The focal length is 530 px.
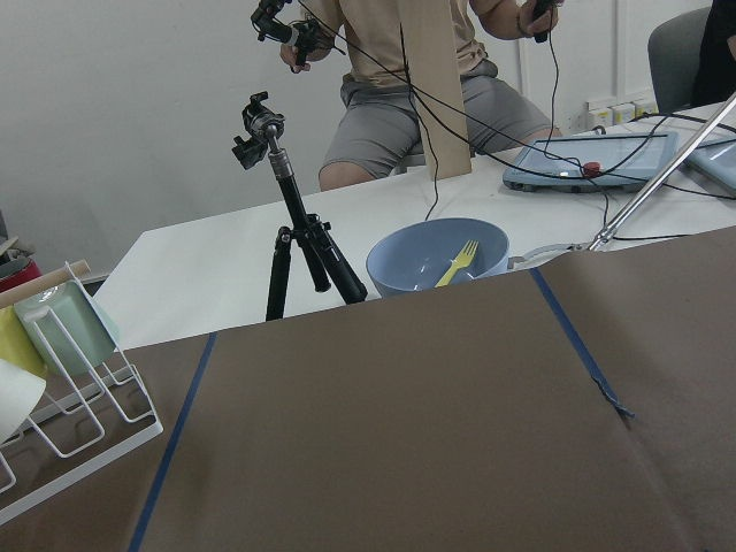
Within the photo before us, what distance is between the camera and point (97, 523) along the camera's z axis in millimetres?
454

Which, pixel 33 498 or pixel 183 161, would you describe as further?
pixel 183 161

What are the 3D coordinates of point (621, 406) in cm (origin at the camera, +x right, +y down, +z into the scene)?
(20.6, 10.4, 43.4)

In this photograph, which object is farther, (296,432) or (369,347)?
(369,347)

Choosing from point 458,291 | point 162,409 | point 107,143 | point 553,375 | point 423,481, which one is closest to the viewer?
point 423,481

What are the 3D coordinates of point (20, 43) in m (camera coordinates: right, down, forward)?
(-1.416, -0.959, 2.157)

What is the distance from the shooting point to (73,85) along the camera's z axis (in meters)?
2.254

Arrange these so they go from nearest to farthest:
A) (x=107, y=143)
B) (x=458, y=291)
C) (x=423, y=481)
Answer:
(x=423, y=481) → (x=458, y=291) → (x=107, y=143)

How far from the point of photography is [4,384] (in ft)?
1.466

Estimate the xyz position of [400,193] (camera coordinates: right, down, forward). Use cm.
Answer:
(7.1, -18.7, 117.3)

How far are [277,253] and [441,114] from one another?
23.77 inches

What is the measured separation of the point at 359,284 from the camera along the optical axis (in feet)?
2.373

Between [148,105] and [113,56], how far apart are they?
8.84 inches

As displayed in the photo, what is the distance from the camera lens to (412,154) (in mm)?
1507

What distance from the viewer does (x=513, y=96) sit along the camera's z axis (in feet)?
4.627

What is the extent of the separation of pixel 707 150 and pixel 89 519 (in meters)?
1.103

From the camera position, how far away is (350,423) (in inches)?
19.21

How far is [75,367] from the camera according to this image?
1.683ft

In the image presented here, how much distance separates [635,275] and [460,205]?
20.10 inches

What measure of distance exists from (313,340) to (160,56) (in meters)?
2.062

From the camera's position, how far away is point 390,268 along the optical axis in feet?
2.541

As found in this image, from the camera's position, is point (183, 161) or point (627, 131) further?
point (183, 161)

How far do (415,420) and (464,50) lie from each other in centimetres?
128.9
